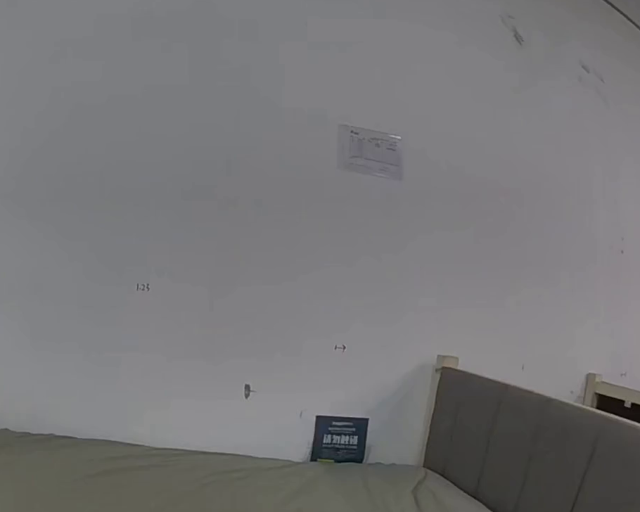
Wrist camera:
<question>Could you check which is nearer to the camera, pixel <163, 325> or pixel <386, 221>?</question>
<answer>Pixel <163, 325></answer>
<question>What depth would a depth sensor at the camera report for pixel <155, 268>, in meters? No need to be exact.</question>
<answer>1.1 m</answer>
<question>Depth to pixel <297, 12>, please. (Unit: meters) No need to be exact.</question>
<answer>1.3 m</answer>
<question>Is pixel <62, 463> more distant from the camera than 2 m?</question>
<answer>No</answer>
